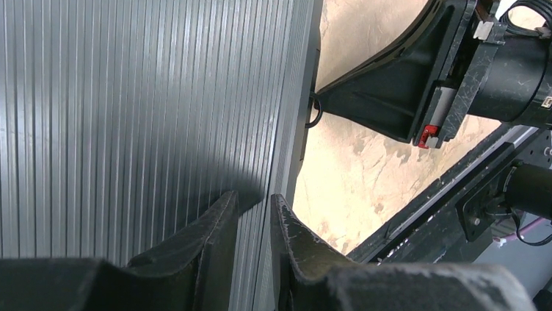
Distance from the fingertips to the ribbed lid at (x=100, y=79): 8.0cm.
